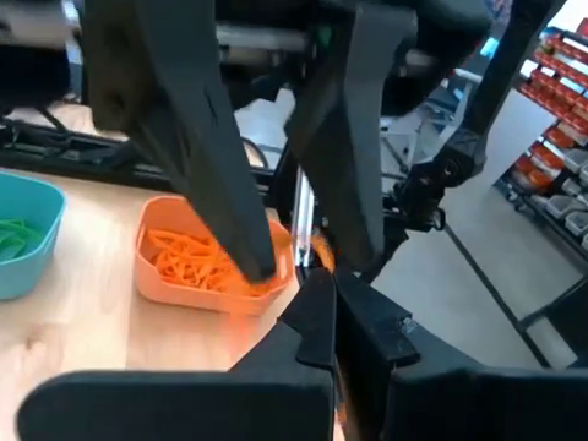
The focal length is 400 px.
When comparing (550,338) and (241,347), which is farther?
(550,338)

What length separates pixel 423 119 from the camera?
3.384 m

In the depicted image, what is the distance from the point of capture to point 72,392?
35mm

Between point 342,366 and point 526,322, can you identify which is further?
point 526,322

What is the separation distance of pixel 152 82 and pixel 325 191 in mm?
64

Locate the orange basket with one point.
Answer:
(213,256)

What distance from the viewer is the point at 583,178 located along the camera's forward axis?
2.939m

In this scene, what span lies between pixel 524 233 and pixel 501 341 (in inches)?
55.70

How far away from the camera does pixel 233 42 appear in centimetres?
13.0

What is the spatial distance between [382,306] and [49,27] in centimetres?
11.6

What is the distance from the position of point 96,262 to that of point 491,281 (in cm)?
232.6

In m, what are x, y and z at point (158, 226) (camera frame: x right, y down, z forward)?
(-0.144, 0.006, 0.420)

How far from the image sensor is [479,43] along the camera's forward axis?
0.154 meters

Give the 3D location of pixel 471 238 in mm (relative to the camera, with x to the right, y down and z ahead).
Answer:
(1165, 118, 2609)

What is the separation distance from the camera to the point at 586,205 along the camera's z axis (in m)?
2.939

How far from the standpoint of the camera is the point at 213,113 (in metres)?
0.103

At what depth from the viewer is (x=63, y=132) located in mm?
490

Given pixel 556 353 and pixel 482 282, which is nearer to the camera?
pixel 556 353
